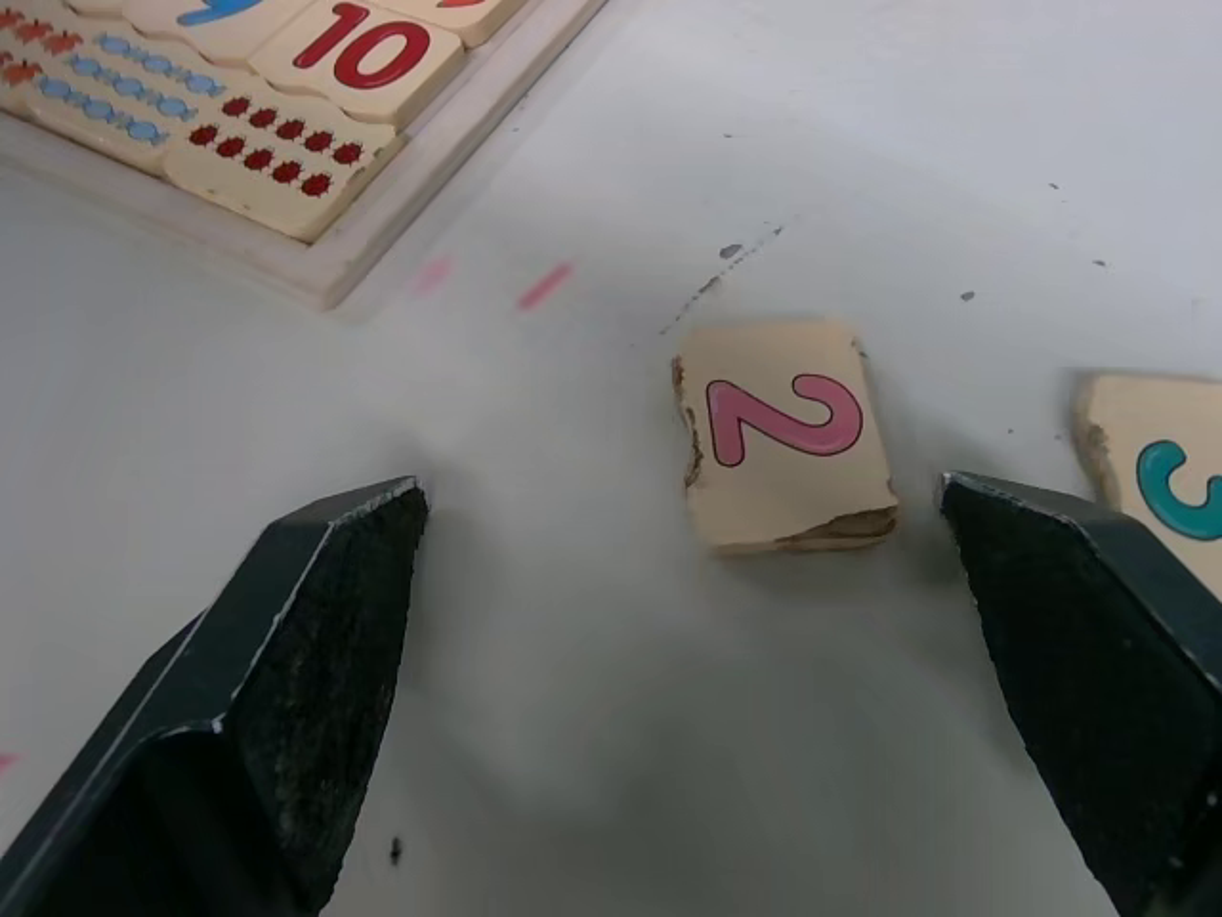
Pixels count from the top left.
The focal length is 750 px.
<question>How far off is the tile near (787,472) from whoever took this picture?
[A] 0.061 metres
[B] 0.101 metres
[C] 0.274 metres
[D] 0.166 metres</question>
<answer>B</answer>
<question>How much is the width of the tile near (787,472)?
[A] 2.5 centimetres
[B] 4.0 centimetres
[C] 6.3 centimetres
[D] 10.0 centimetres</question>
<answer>A</answer>
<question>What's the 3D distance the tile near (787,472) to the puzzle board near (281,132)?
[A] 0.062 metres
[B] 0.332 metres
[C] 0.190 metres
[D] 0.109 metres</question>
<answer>D</answer>
